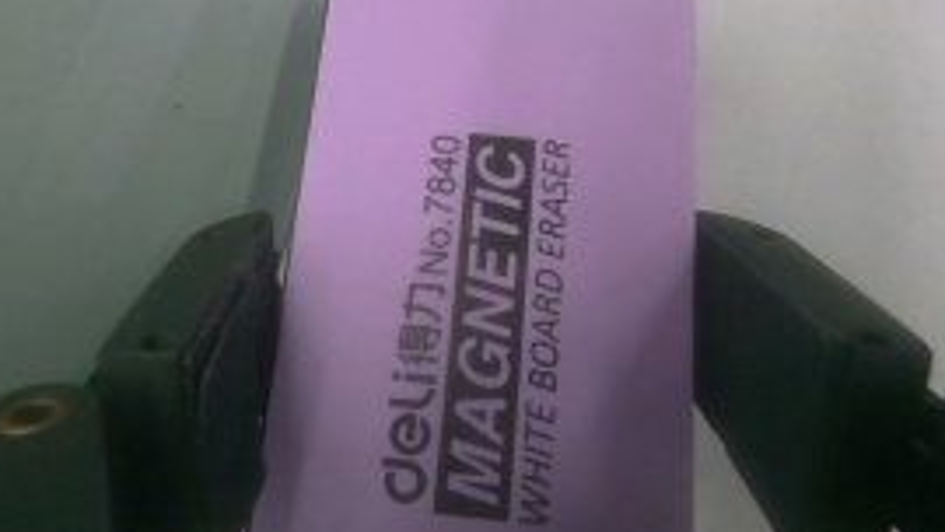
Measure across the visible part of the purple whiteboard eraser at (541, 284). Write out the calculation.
Actual size ~ 4.4 cm
Edge pixels: (287, 283), (689, 285)
Size in pixels = sqrt((689 - 287)**2 + (285 - 283)**2) = 402 px
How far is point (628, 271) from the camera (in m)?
0.08
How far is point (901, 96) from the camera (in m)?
0.13
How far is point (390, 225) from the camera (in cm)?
8.4
